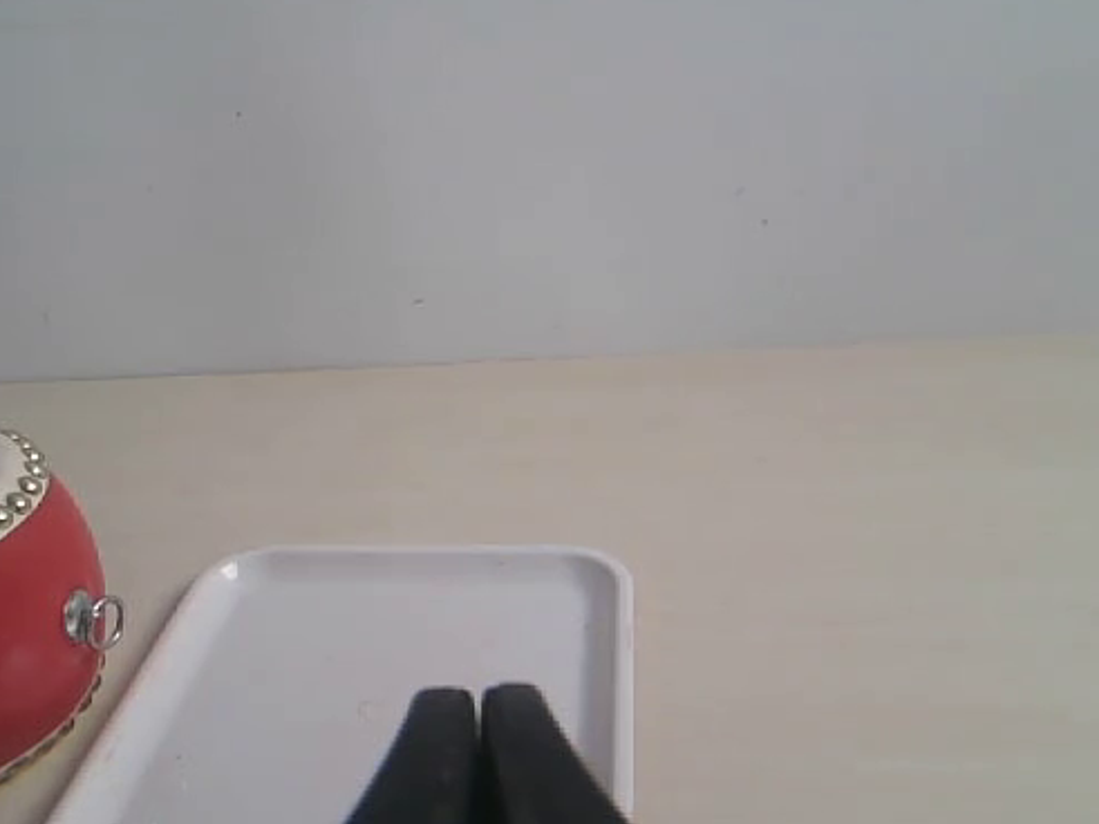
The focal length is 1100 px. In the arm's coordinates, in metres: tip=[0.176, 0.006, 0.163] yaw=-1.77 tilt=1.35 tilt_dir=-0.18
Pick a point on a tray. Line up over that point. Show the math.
Tray: at (310, 706)
Where the gripper would land: below the image
Offset right in the image ≈ -0.069 m
Offset up in the image ≈ 0.218 m
Image right, in the arm's axes = (cos(yaw), sin(yaw)) = (cos(-1.77), sin(-1.77)) = (-0.198, -0.980)
Image up, in the arm's axes = (-sin(yaw), cos(yaw)) = (0.980, -0.198)
Move = offset right · image right + offset up · image up = -0.069 · (-0.198, -0.980) + 0.218 · (0.980, -0.198) = (0.227, 0.024) m
Target = tip + move = (0.176, 0.006) + (0.227, 0.024) = (0.403, 0.030) m
Distance to move = √(0.227² + 0.024²) = 0.228 m
Lined up before moving (within 0.02 m)? 0.228 ≥ 0.02, so no
